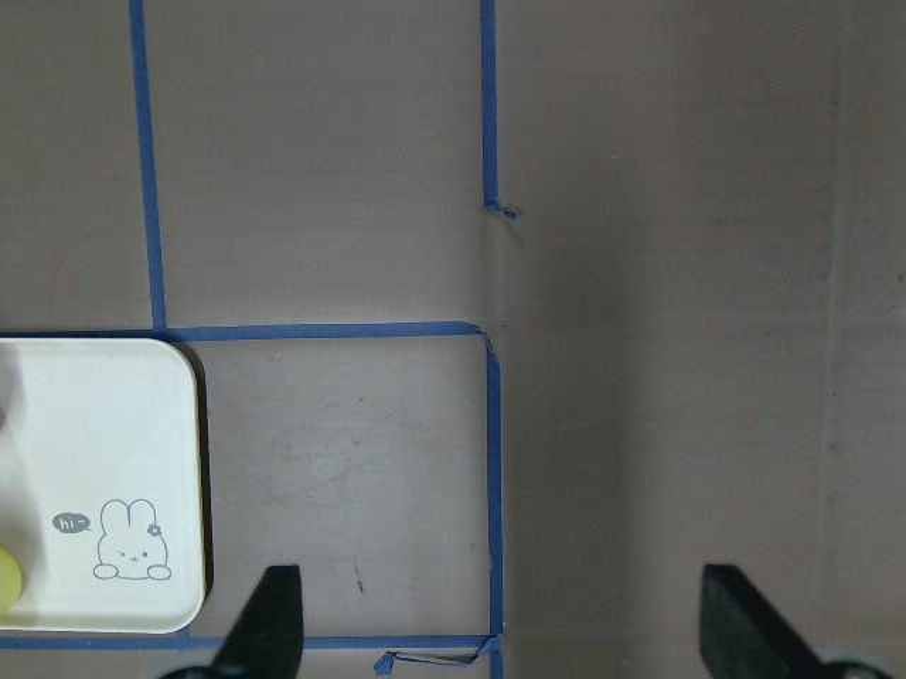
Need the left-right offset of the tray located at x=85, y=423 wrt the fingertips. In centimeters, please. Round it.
left: 29

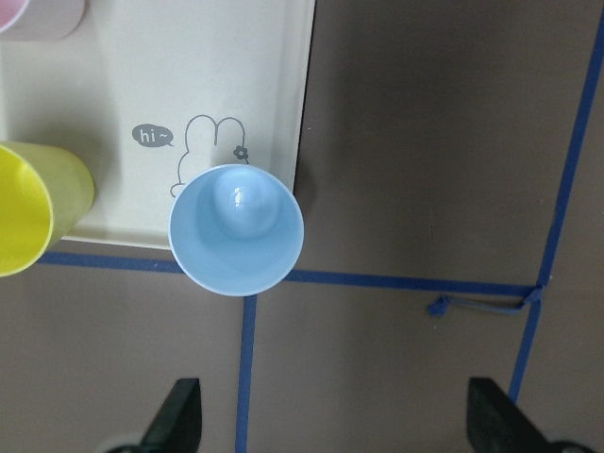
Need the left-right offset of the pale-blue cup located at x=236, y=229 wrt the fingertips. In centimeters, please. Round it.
left: 6

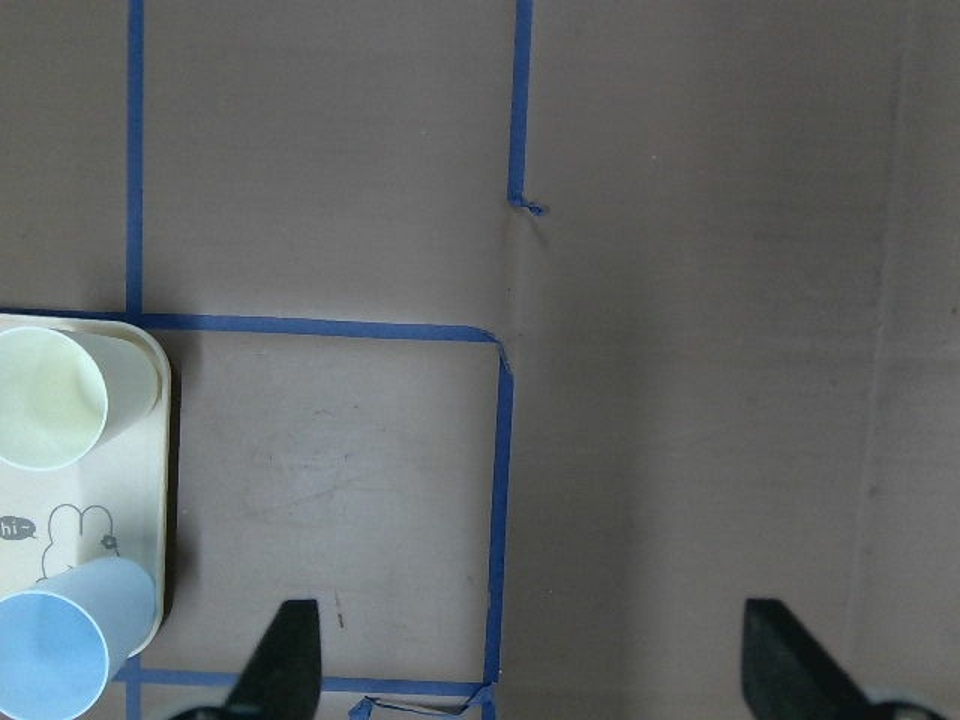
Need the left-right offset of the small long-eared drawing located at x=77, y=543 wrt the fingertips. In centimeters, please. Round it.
left: 28

